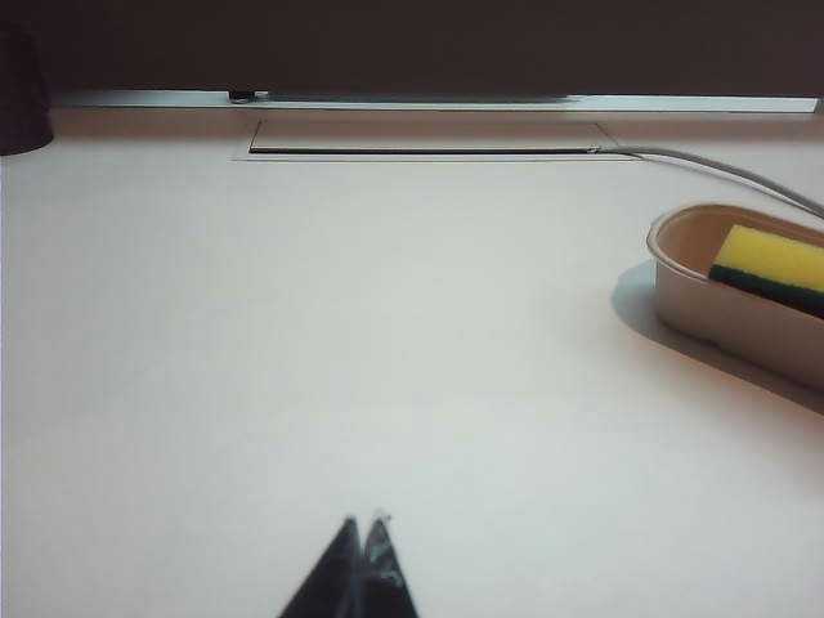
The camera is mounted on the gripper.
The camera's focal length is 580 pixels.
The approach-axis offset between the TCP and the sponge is 21.0 centimeters.
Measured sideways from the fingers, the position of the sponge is 18.6 centimeters right.
